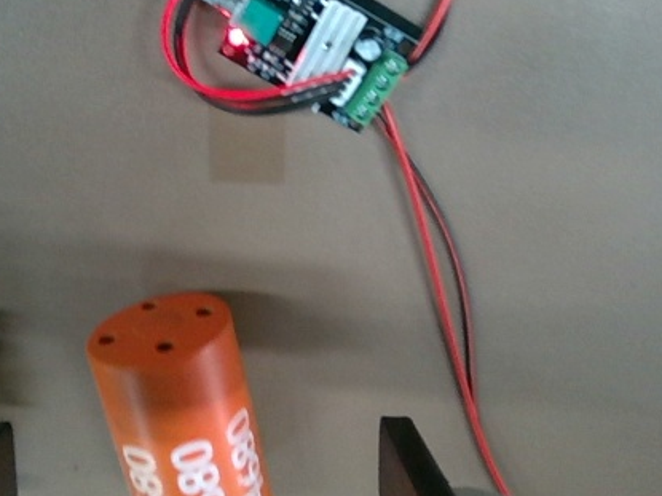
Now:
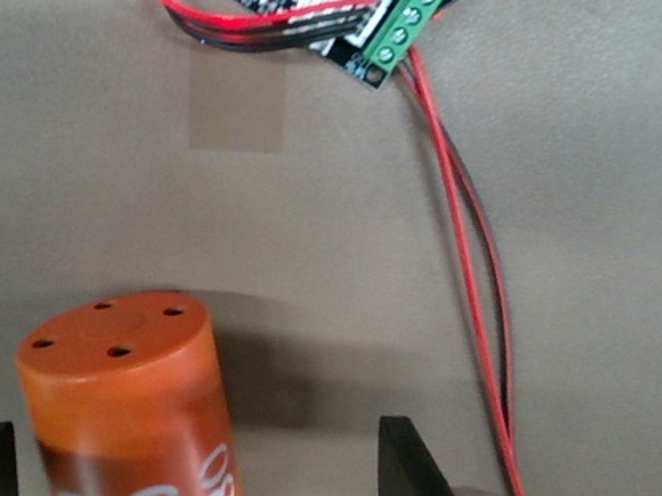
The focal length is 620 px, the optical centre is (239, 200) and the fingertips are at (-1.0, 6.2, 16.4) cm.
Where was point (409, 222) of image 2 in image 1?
[388, 232]
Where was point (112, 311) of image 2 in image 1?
[156, 311]
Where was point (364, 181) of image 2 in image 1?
[351, 202]
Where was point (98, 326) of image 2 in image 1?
[146, 324]
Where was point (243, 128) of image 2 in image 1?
[252, 165]
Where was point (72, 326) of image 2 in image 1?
[126, 324]
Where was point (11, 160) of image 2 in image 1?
[70, 195]
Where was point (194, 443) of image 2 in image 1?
[222, 412]
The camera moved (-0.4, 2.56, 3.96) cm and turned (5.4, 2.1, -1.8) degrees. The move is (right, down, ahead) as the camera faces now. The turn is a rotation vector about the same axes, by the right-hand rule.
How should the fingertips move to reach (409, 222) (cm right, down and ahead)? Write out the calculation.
Same point in image 1: (388, 232)
Lens distortion: small
With the camera's turn undone = (388, 232) rotated by (-5.4, -2.1, 1.8) degrees = (363, 295)
Shift in y = 295 - 222 = 73 px
Pixels from centre = 295 - 200 = 95 px
Depth = (focal length × move down - pixels from centre × move ahead) / shift = (620 × 2.56 - 95 × 3.96) / 73 = (1587.2 - 376.2) / 73 = 1211 / 73 = 16.6 cm
Right of the camera = (x - centre x) × depth / focal length = (409 - 239) × 16.6 / 620 = 4.6 cm
Down from the camera = (y - centre y) × depth / focal length = (222 - 200) × 16.6 / 620 = 0.6 cm
From the fingertips = (right, down, depth) - fingertips = (4.6, 0.6, 16.6) - (-1.0, 6.2, 16.4) = (5.6, -5.6, 0.2) cm
Is that point where the fingertips would close? no
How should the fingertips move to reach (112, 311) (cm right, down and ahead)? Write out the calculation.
Same point in image 1: (156, 311)
Lens distortion: small
With the camera's turn undone = (156, 311) rotated by (-5.4, -2.1, 1.8) degrees = (126, 370)
Shift in y = 370 - 311 = 59 px
Pixels from centre = 370 - 200 = 170 px
Depth = (focal length × move down - pixels from centre × move ahead) / shift = (620 × 2.56 - 170 × 3.96) / 59 = (1587.2 - 673.2) / 59 = 914 / 59 = 15.5 cm
Right of the camera = (x - centre x) × depth / focal length = (112 - 239) × 15.5 / 620 = -3.2 cm
Down from the camera = (y - centre y) × depth / focal length = (311 - 200) × 15.5 / 620 = 2.8 cm
From the fingertips = (right, down, depth) - fingertips = (-3.2, 2.8, 15.5) - (-1.0, 6.2, 16.4) = (-2.2, -3.4, -0.9) cm
Is that point where the fingertips would close? no
